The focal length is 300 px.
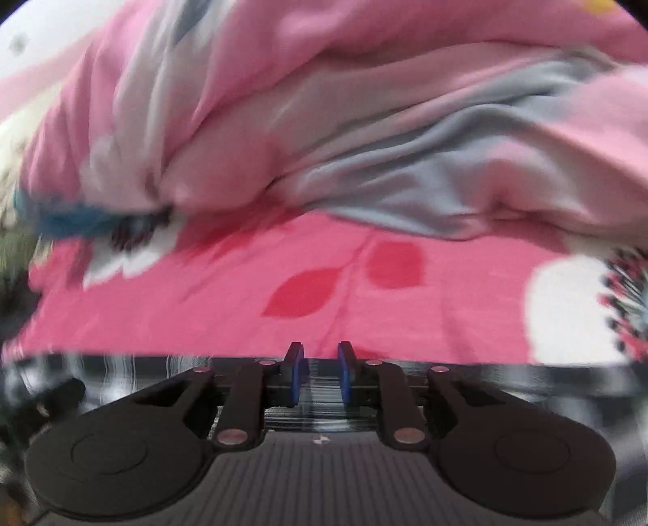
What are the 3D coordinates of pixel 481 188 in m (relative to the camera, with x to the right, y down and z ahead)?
(0.111, -0.062, 0.183)

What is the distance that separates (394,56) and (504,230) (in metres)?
0.152

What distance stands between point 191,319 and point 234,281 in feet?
0.159

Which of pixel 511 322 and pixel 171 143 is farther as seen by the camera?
pixel 171 143

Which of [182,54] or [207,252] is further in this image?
[207,252]

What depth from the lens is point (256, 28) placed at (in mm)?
148

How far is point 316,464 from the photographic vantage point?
0.163ft

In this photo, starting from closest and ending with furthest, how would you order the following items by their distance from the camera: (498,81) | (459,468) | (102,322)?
1. (459,468)
2. (498,81)
3. (102,322)

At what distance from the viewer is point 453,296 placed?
0.183m

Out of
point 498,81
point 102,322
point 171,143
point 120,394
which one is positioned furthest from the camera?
point 102,322

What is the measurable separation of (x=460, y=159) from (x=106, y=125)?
293mm

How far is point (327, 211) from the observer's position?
0.264 meters

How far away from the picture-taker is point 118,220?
37.2 cm

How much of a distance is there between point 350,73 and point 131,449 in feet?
0.749

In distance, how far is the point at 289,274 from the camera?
23.1 centimetres

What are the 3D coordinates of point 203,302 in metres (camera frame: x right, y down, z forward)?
(-0.097, 0.020, 0.238)

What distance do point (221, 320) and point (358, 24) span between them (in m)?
0.230

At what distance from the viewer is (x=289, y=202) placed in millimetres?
280

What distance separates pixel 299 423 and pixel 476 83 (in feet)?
0.779

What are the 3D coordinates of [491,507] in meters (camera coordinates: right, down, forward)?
(0.029, 0.040, 0.035)

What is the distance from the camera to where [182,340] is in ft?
0.704

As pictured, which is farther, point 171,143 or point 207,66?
point 171,143

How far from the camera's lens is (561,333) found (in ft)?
0.459
